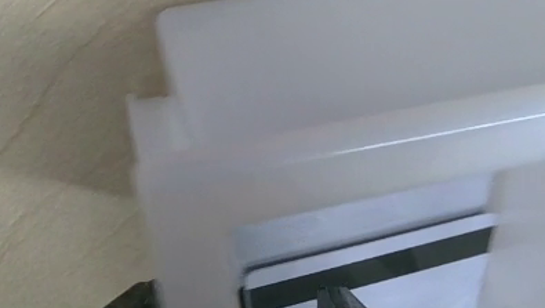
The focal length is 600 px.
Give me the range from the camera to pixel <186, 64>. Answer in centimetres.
11.8

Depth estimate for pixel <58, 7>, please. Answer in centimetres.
13.6

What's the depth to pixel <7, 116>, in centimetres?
14.6

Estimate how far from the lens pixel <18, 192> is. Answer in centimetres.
15.8

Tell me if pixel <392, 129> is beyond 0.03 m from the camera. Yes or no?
Yes.

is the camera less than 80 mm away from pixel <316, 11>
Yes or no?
No.

